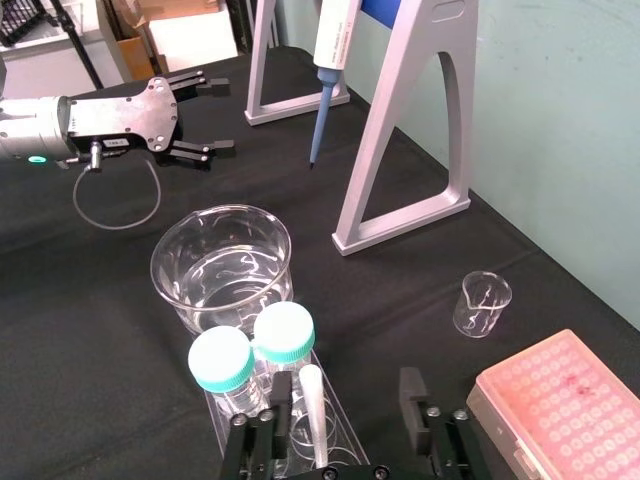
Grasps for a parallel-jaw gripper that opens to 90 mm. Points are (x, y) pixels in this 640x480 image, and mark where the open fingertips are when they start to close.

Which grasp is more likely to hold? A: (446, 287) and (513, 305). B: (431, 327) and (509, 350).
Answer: A

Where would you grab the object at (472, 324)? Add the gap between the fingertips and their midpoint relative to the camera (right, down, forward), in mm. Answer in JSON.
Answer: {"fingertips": [[444, 293], [511, 325]], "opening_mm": 60, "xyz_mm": [133, 54, 341]}

